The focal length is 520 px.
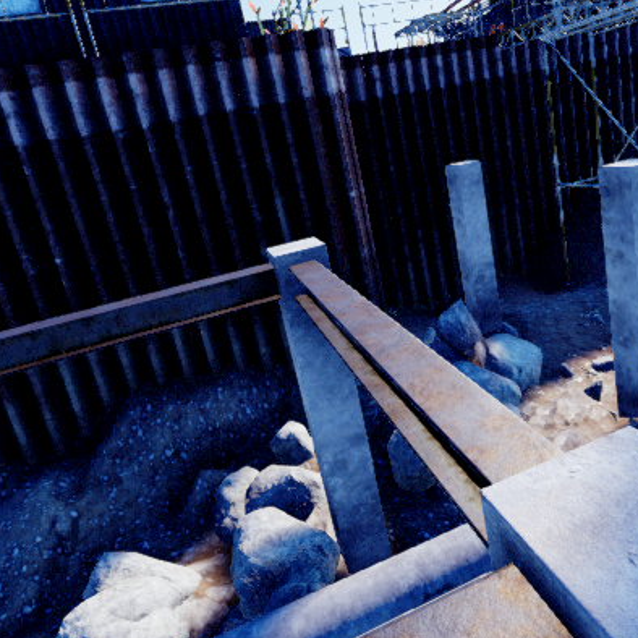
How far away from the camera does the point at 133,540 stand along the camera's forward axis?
29.4 feet

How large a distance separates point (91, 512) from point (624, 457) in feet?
30.3

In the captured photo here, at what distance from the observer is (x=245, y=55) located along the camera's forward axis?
365 inches

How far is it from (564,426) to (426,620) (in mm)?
8259

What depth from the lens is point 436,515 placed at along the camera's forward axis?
7.86 meters

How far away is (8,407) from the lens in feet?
33.5

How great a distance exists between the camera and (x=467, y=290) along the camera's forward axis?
12578 millimetres

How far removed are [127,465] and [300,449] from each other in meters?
3.18

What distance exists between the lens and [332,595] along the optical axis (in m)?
5.86

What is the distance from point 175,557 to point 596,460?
7.91 m

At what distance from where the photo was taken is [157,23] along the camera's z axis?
11.0 m

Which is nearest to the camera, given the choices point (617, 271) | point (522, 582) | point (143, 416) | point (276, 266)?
point (522, 582)

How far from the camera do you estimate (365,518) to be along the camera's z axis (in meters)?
7.02

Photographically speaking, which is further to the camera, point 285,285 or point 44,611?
point 44,611

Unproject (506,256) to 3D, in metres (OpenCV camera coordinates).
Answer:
(6.18, -2.09, 16.29)

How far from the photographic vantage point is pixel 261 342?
1095 centimetres

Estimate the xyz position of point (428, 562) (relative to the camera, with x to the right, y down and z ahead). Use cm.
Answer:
(123, 260, 592)

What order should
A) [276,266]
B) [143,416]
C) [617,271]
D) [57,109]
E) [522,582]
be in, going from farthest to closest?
1. [143,416]
2. [57,109]
3. [617,271]
4. [276,266]
5. [522,582]

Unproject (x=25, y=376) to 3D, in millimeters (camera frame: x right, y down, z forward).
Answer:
(-5206, 930, 10199)

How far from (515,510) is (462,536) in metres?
5.01

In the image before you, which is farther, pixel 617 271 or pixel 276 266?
pixel 617 271

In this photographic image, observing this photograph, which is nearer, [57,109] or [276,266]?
[276,266]

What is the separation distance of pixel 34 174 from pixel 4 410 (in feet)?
14.1
